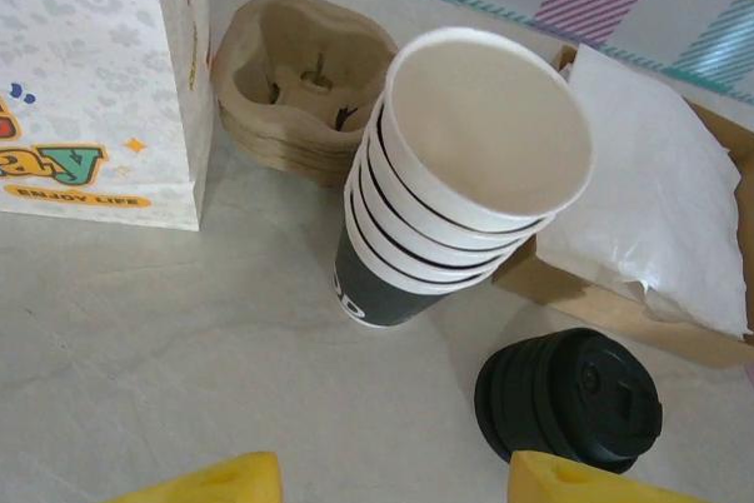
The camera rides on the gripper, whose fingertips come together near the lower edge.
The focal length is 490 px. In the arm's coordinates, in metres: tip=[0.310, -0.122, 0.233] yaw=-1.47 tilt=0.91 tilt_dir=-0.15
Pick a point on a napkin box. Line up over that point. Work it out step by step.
Napkin box: pixel (673, 217)
Where the gripper would land: (277, 501)
Gap right in the image ~ 0.279 m
Gap up in the image ~ 0.202 m
Image right, in the arm's axes = (cos(yaw), sin(yaw)) = (cos(-1.47), sin(-1.47)) = (0.101, -0.995)
Image up, in the arm's axes = (-sin(yaw), cos(yaw)) = (0.995, 0.101)
Move = gap right * image right + gap up * image up = 0.279 * (0.101, -0.995) + 0.202 * (0.995, 0.101) = (0.229, -0.257) m
New position = tip + move = (0.310, -0.122) + (0.229, -0.257) = (0.539, -0.379) m
Distance to move = sqrt(0.229**2 + (-0.257)**2) = 0.344 m
Lined up to begin with (within 0.02 m)? 0.344 >= 0.02, so no
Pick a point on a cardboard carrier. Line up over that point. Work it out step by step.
Cardboard carrier: pixel (291, 79)
Where the gripper would land: (277, 501)
Gap right in the image ~ -0.019 m, ignoring height (the point only appears right of the landing spot because of the viewpoint)
Gap up in the image ~ 0.265 m
Image right, in the arm's axes = (cos(yaw), sin(yaw)) = (cos(-1.47), sin(-1.47)) = (0.101, -0.995)
Image up, in the arm's axes = (-sin(yaw), cos(yaw)) = (0.995, 0.101)
Move = gap right * image right + gap up * image up = -0.019 * (0.101, -0.995) + 0.265 * (0.995, 0.101) = (0.262, 0.046) m
New position = tip + move = (0.310, -0.122) + (0.262, 0.046) = (0.572, -0.076) m
Distance to move = sqrt(0.262**2 + 0.046**2) = 0.266 m
Lined up to begin with (within 0.02 m)? 0.266 >= 0.02, so no
